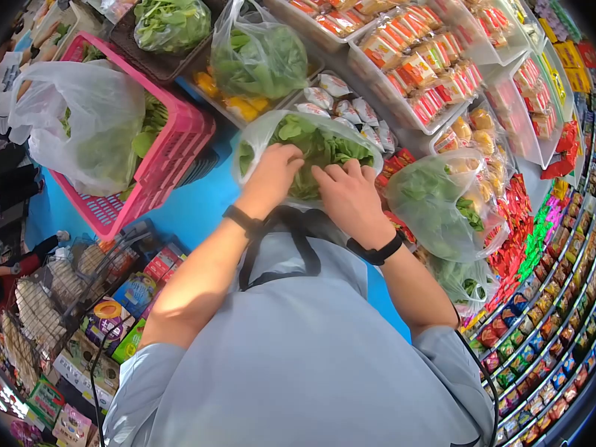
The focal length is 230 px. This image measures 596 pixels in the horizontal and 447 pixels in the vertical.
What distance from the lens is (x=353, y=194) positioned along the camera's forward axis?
1.199 ft

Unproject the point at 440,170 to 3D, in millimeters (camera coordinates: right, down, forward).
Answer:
(283, -106, 383)

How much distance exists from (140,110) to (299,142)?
0.44 m

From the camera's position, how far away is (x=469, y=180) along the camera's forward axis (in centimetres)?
33.3

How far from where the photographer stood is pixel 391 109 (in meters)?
0.53

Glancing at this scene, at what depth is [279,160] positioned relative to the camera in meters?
0.38

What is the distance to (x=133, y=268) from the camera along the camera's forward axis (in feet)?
4.52

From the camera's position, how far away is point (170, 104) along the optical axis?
37.4cm

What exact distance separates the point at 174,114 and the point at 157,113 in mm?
238

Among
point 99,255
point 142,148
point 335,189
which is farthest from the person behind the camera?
point 99,255

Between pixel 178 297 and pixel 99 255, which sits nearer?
pixel 178 297

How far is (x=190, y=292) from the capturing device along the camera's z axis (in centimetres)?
31.4

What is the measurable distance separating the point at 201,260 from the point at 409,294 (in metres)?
0.35

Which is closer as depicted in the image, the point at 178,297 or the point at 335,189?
the point at 178,297

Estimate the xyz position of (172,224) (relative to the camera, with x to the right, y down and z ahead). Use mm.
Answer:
(-883, 5, 1446)

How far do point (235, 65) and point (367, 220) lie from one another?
39.3 centimetres

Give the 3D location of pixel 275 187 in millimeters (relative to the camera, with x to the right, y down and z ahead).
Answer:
(-37, -61, 381)

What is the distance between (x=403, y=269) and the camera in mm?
356

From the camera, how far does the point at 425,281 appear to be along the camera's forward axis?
1.150 feet

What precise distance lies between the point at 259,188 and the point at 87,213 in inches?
20.79

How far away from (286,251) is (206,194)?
52.69 inches

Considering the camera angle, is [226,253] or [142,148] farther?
[142,148]

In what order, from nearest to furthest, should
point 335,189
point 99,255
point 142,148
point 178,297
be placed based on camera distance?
point 178,297 → point 335,189 → point 142,148 → point 99,255
